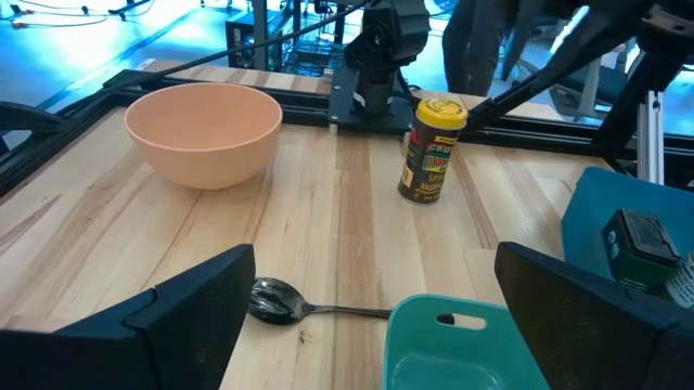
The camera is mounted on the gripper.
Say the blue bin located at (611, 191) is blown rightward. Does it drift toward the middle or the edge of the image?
the edge
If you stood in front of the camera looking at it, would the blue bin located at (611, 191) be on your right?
no
